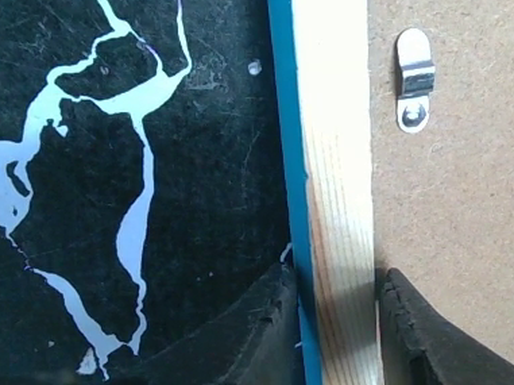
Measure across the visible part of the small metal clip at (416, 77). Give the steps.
True span: about 2.3 cm
Opposite edges: (416, 29), (416, 131)
Span in the image = 131 - 29 = 102 px
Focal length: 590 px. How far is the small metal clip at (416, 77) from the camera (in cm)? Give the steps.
Distance = focal length * true span / span in the image = 590 * 2.3 / 102 = 13.3 cm
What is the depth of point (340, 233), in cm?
12.9
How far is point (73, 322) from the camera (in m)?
0.138
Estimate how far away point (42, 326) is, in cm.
13.5
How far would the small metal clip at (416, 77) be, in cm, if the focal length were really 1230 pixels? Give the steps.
Distance = focal length * true span / span in the image = 1230 * 2.3 / 102 = 27.7 cm
